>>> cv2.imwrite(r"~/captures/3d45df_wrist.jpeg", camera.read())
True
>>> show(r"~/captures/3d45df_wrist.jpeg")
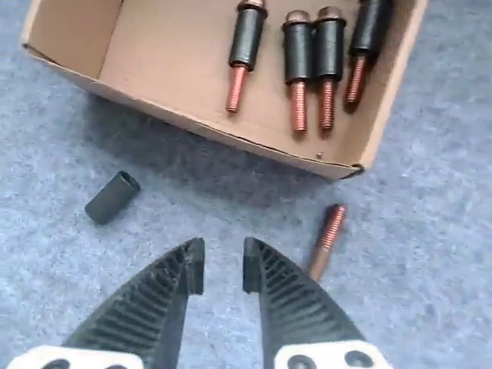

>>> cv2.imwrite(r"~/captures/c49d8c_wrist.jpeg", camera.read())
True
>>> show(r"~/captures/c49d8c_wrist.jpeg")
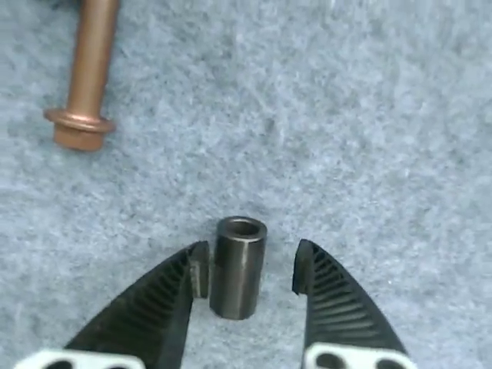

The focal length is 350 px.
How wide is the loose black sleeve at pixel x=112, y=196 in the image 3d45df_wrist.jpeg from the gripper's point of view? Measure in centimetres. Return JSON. {"estimate_cm": 2.0}
